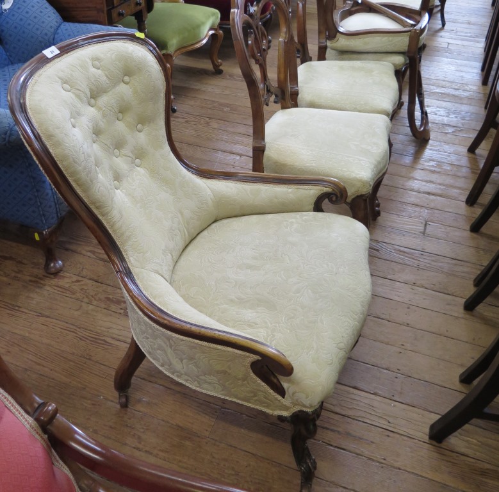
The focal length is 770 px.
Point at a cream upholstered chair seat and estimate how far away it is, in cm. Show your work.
Pixel: (328, 146)
Opposite edges: (266, 137), (389, 154)
Apparent size = √((389 − 266)² + (154 − 137)²) = 124 px
Actual size ≈ 41.4 cm
Depth = focal length × actual size ÷ apparent size = 770 × 41.4 ÷ 124 = 257.1 cm
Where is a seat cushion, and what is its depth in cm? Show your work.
Pixel: (284, 289)
Opposite edges: (200, 233), (355, 339)
Apparent size = √((355 − 200)² + (339 − 233)²) = 188 px
Actual size ≈ 49.5 cm
Depth = focal length × actual size ÷ apparent size = 770 × 49.5 ÷ 188 = 202.7 cm
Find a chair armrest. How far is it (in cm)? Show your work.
Pixel: (271, 193)
Opposite edges: (211, 190), (346, 194)
Apparent size = √((346 − 211)² + (194 − 190)²) = 135 px
Actual size ≈ 39.9 cm
Depth = focal length × actual size ÷ apparent size = 770 × 39.9 ÷ 135 = 227.6 cm
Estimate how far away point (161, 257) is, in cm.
203.8
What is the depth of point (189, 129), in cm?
370.0
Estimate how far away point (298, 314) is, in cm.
195.3
